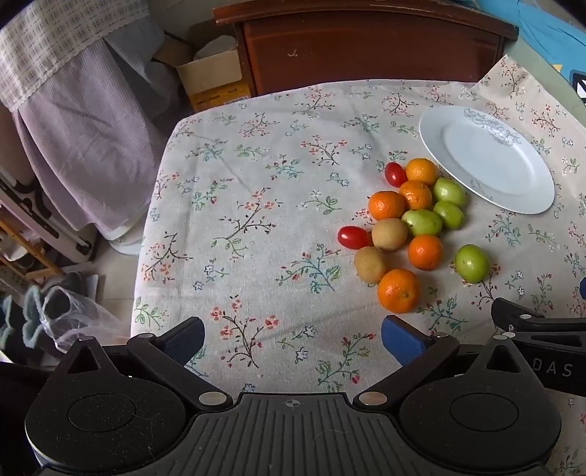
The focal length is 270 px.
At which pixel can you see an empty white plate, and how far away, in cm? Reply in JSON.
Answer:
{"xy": [487, 157], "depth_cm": 26.4}

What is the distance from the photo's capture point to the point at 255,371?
0.181m

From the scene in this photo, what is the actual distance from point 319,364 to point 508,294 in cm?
17.5

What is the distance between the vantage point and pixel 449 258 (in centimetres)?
20.8

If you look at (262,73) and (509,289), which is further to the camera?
(262,73)

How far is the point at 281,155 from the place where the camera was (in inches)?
11.73

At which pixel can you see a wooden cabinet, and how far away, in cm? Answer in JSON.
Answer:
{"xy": [366, 48], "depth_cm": 30.9}

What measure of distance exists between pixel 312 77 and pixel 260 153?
0.171 meters

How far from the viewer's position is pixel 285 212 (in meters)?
0.254

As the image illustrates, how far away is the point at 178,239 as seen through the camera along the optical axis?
9.77 inches

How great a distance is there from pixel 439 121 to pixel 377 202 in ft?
0.645

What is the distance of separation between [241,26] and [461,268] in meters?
0.395

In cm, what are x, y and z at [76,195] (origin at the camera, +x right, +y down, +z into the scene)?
(-44.0, -11.7, 41.5)

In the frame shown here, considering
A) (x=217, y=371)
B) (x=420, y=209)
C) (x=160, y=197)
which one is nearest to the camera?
(x=217, y=371)

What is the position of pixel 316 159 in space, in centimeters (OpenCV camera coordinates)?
(2.5, -10.3, 28.8)

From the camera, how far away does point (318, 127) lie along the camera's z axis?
1.042ft

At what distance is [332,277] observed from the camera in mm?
216

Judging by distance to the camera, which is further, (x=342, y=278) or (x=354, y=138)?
(x=354, y=138)

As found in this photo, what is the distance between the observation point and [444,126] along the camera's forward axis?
11.56 inches
